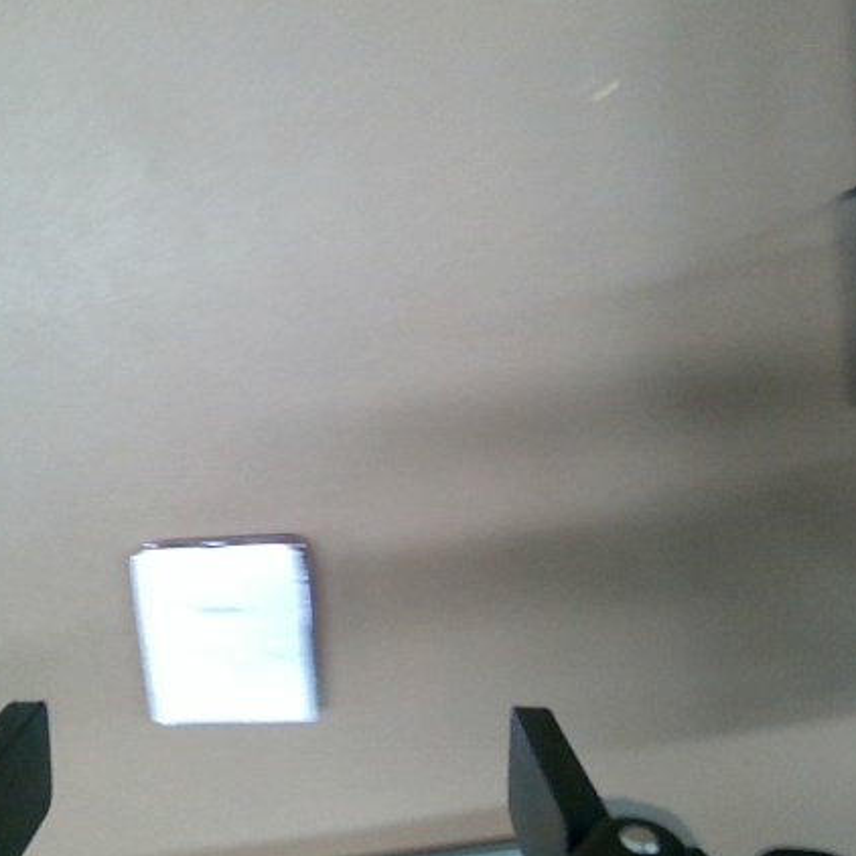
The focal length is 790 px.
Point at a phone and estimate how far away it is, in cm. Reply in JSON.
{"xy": [222, 601], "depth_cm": 35.8}
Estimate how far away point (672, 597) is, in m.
0.351
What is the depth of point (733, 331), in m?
0.331
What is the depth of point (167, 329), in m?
0.339
